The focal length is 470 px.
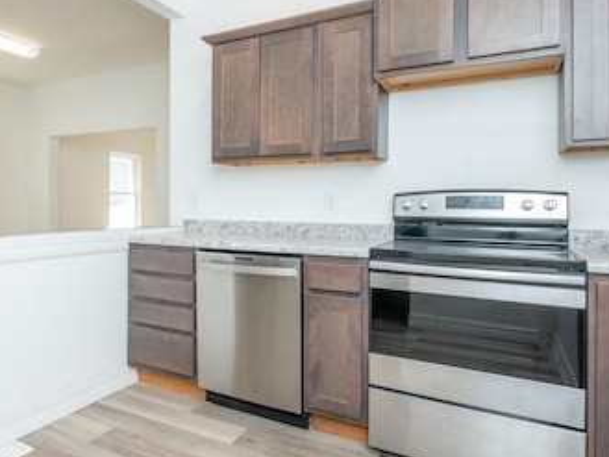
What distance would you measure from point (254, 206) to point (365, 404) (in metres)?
1.47

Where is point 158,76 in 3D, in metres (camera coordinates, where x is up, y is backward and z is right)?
(1.90, -5.58, -1.83)

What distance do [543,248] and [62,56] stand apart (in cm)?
500

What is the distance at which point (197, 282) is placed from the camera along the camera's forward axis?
2.71 m

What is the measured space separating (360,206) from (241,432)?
1.47 metres

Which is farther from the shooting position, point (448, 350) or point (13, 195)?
point (13, 195)

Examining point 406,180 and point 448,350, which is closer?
point 448,350

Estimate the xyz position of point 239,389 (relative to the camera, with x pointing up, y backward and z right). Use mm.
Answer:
(-878, -2631, -379)

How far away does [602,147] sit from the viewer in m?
2.44

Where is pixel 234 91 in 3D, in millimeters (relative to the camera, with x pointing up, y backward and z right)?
(877, -2962, -464)

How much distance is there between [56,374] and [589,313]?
2.45 m

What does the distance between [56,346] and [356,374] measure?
5.17 feet

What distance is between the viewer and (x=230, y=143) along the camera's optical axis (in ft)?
9.82

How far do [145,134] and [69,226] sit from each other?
2294 mm

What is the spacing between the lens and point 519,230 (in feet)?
8.58

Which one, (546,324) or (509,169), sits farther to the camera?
(509,169)

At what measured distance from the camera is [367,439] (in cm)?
245

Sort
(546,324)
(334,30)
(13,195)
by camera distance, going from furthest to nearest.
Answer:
1. (13,195)
2. (334,30)
3. (546,324)

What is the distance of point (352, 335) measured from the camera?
2424 millimetres

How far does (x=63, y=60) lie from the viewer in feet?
16.6

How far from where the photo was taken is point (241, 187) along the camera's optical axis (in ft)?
11.0

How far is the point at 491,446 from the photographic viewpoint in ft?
7.27

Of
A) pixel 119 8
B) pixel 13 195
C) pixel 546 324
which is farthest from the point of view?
pixel 13 195
